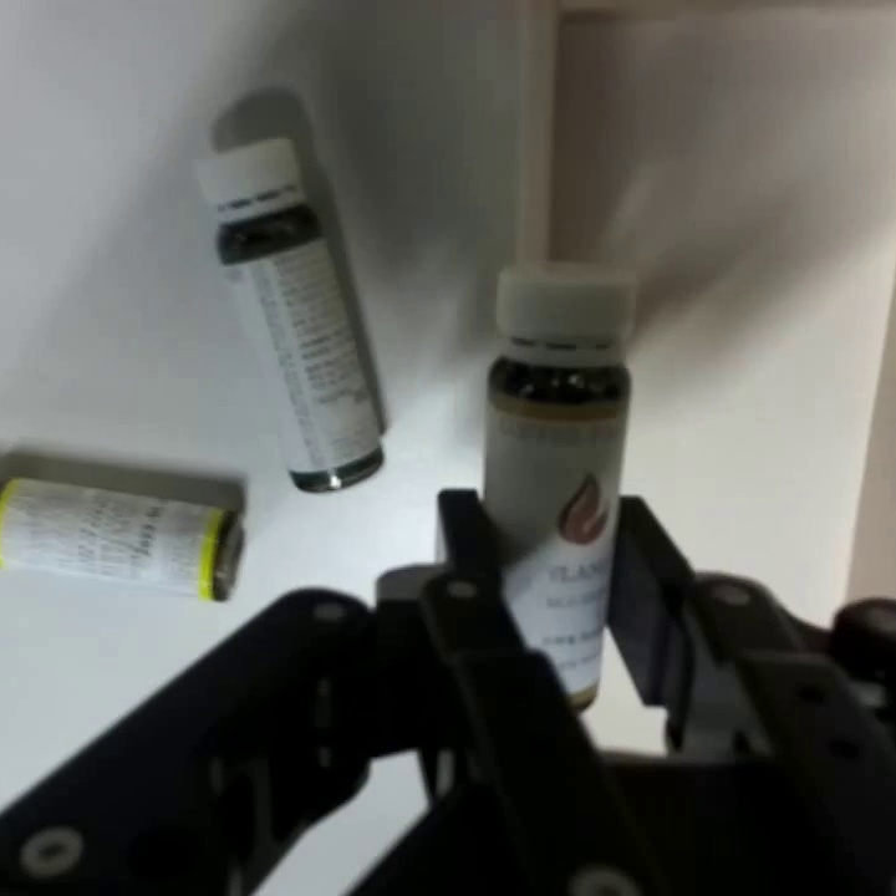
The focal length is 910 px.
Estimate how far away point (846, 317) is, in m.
0.21
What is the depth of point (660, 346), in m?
0.22
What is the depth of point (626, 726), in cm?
25.6
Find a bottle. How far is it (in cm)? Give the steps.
Pixel: (558, 456)
Edge pixels: (483, 478), (619, 491)
Size in the image = sqrt((619 - 483)^2 + (491 - 478)^2) = 137 px
Actual size: about 2.3 cm
Depth = focal length * actual size / size in the image = 910 * 2.3 / 137 = 15.3 cm
